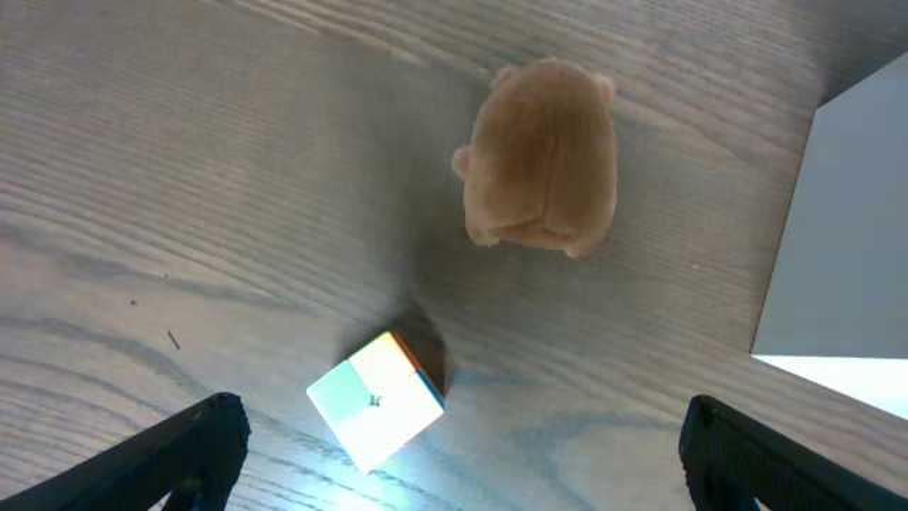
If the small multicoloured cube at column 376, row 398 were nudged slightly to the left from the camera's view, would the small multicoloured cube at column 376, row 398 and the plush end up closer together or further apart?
further apart
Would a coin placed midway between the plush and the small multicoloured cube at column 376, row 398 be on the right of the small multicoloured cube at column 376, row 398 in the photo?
yes
